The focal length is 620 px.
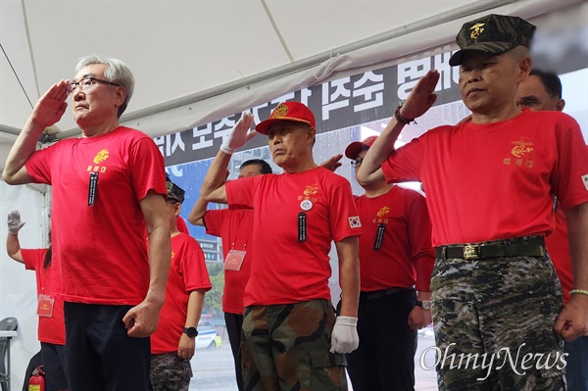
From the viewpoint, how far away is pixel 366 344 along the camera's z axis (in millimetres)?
2982

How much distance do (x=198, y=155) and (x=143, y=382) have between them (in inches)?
98.9

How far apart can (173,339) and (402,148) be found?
170 centimetres

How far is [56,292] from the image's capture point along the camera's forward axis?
211 cm

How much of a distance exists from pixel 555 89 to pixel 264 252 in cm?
134

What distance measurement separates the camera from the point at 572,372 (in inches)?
88.2

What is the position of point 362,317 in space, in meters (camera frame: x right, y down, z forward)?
(0.33, 0.59, 3.00)

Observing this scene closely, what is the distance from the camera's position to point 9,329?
5.10 metres

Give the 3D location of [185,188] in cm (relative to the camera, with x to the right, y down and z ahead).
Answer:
(-79, -5, 454)

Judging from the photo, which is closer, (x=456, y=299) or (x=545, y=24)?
(x=456, y=299)

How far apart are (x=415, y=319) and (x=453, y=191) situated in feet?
3.82

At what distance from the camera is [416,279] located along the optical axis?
3035mm

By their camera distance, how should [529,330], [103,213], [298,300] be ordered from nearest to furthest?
[529,330], [103,213], [298,300]

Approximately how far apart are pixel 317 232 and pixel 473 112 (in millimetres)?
880

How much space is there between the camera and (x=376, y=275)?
3.01 metres

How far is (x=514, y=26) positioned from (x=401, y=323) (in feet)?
5.02

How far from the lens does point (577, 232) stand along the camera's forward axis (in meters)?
1.82

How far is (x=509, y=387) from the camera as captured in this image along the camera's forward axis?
5.54 ft

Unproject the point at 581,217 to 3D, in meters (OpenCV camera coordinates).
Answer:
(0.84, 0.06, 1.82)

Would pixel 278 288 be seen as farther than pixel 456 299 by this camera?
Yes

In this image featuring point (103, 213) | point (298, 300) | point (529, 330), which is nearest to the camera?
point (529, 330)

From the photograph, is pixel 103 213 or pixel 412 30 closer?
pixel 103 213

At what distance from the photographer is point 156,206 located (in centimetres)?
210
